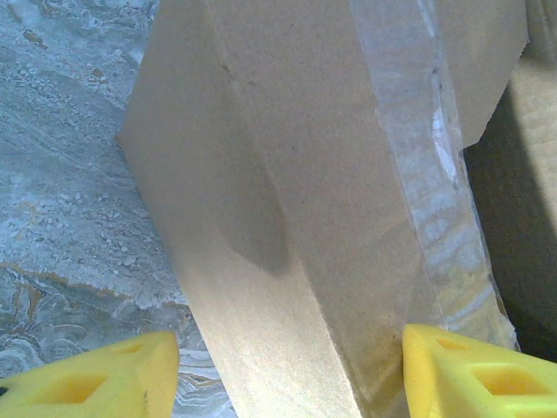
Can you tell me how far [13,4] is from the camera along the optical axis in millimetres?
194

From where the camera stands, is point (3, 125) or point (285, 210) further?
point (3, 125)

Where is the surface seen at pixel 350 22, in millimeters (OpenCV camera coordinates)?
(17, -43, 84)

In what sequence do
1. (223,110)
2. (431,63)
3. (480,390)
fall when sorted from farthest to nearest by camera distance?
1. (431,63)
2. (223,110)
3. (480,390)

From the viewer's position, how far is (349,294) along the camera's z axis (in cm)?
8.3

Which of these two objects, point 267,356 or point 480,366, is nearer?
point 480,366

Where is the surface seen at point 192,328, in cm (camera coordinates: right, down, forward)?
(-5.3, 7.4, 22.6)

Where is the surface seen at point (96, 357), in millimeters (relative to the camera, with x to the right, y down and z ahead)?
(-37, 31, 74)

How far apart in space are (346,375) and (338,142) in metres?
0.053

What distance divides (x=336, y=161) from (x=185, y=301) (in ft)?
0.566

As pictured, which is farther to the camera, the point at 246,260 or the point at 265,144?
the point at 246,260

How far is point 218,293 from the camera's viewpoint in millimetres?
141

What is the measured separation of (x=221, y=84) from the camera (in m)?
0.077

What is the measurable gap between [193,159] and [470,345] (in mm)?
86

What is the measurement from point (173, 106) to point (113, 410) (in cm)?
8.0

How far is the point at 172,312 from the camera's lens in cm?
22.0

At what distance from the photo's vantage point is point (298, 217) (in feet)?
0.258

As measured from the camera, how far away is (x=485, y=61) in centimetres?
12.5

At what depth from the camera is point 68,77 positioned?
20.3 cm

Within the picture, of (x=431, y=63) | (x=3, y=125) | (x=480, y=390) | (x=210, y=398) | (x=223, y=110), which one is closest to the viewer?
(x=480, y=390)

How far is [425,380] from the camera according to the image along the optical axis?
0.075 m

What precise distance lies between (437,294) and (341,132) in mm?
53

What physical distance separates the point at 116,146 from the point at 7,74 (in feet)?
0.203
